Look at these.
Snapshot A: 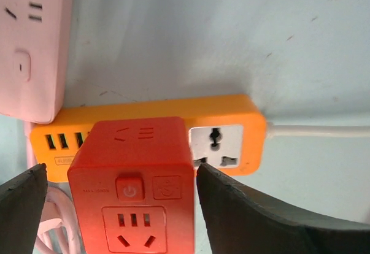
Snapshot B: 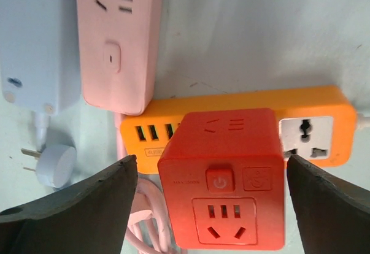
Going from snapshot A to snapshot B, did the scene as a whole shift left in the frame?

no

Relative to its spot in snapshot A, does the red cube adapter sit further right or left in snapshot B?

right

